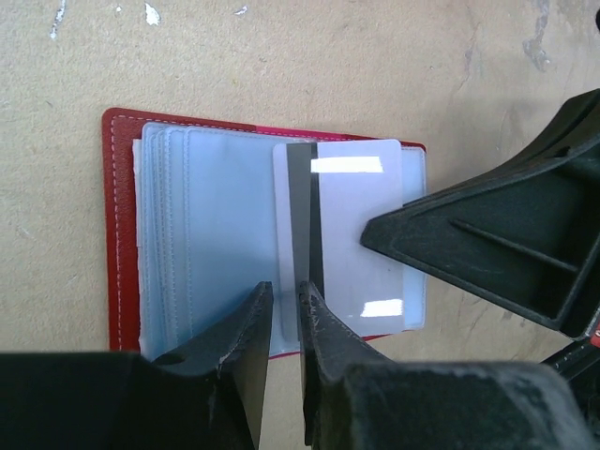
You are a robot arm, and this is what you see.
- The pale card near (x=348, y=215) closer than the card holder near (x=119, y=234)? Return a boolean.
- False
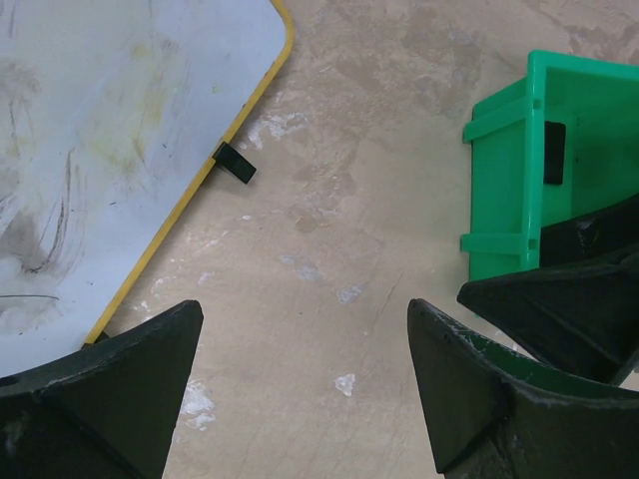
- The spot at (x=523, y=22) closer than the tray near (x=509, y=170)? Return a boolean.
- False
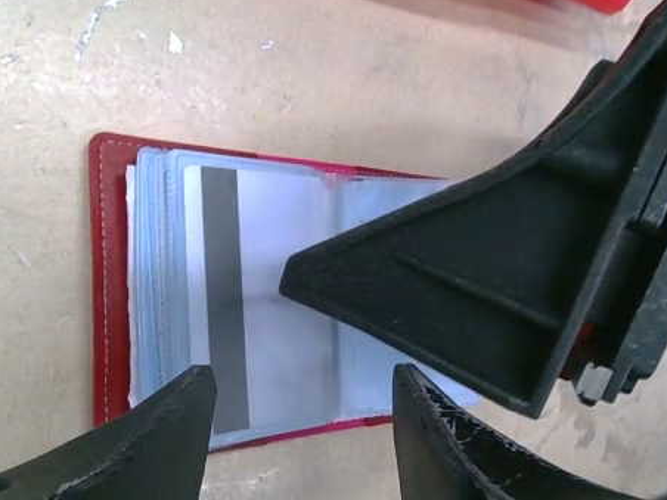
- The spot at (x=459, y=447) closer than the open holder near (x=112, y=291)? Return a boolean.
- True
